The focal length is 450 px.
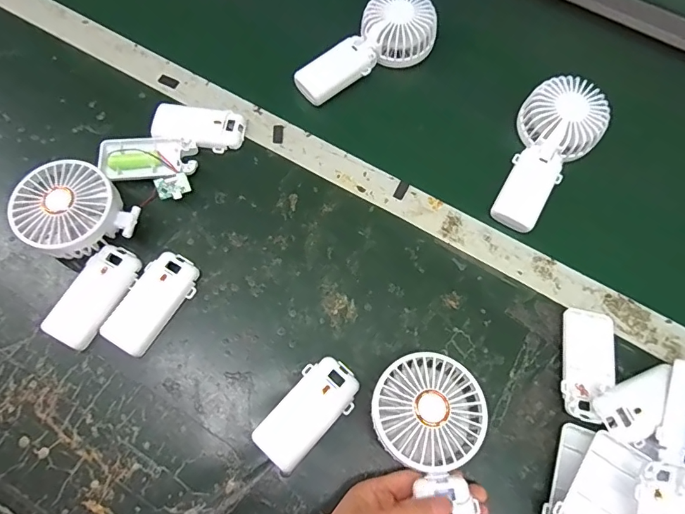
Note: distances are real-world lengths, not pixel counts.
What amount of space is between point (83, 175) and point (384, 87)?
34.0 centimetres

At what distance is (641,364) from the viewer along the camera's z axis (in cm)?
41.4

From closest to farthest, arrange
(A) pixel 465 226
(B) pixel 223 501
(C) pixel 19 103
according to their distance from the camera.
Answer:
(B) pixel 223 501
(A) pixel 465 226
(C) pixel 19 103

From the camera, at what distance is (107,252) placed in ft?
1.380

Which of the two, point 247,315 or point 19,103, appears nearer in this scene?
point 247,315

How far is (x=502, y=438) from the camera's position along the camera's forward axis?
0.389 meters

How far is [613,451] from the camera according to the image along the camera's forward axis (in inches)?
14.18

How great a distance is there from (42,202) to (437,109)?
0.427 m

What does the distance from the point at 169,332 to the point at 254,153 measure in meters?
0.201

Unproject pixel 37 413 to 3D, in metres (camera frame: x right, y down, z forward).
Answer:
(-0.255, 0.130, 0.378)

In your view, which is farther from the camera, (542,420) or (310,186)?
(310,186)

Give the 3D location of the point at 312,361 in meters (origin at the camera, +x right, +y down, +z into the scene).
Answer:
(-0.027, 0.092, 0.400)

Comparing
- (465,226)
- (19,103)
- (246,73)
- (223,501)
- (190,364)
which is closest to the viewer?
(223,501)

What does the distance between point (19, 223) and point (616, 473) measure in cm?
54.3

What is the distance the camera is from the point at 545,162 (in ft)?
1.565

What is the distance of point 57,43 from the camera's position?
52.7 cm

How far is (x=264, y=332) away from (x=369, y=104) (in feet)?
0.978

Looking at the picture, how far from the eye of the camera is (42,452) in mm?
368

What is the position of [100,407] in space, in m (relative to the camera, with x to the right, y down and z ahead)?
(-0.205, 0.127, 0.383)

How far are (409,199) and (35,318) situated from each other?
1.207 ft

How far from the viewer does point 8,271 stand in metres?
0.426

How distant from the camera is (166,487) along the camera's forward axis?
362 mm

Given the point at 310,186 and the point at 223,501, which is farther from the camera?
the point at 310,186
